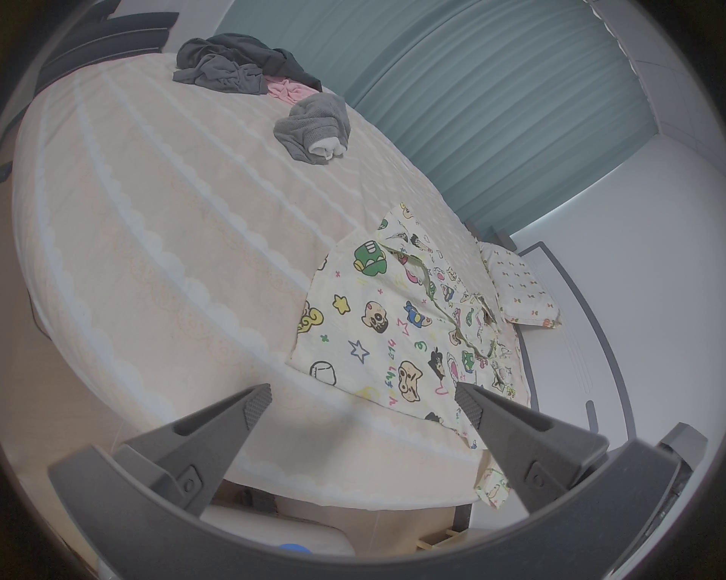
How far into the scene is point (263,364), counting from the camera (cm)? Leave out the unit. 13.1
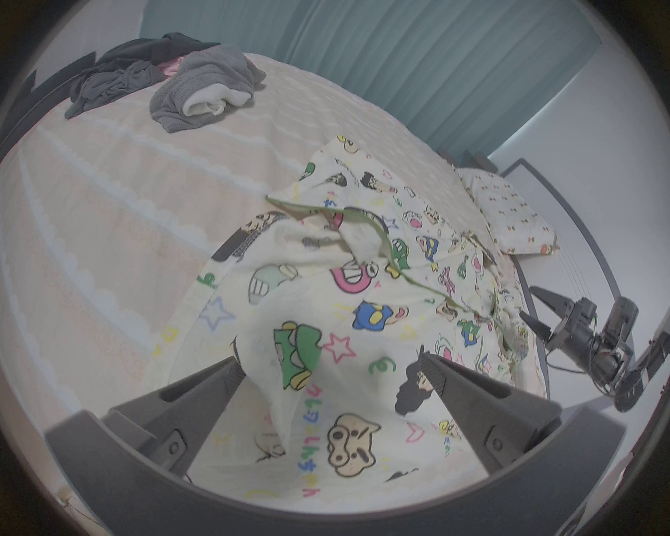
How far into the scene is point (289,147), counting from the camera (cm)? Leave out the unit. 22.0
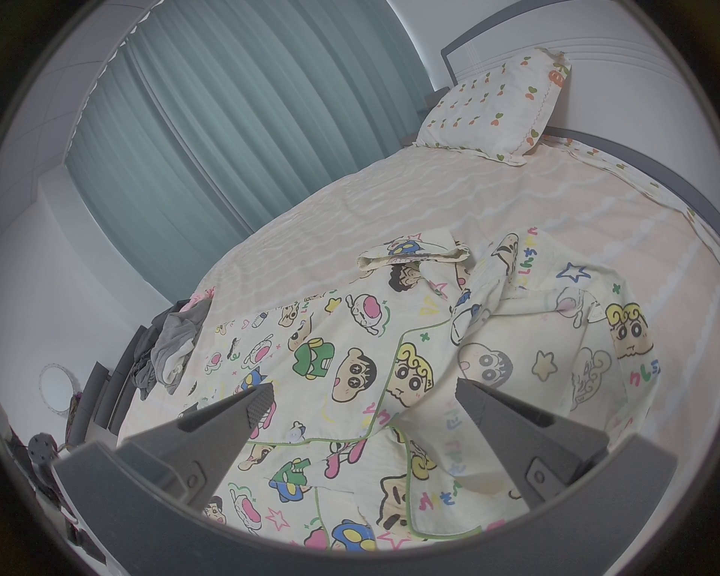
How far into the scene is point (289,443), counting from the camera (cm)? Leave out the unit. 15.0
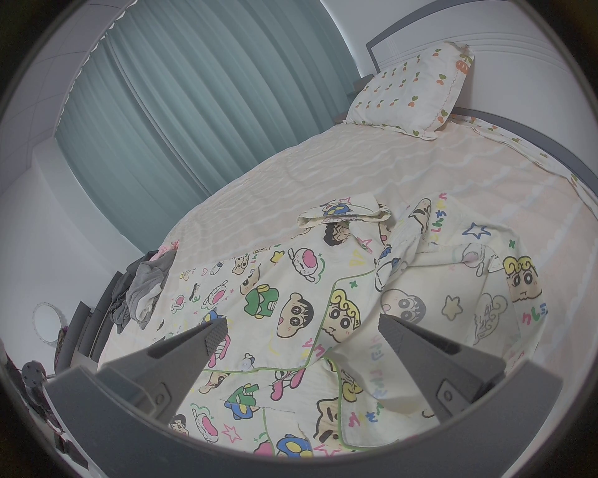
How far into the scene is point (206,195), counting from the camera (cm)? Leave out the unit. 143.1
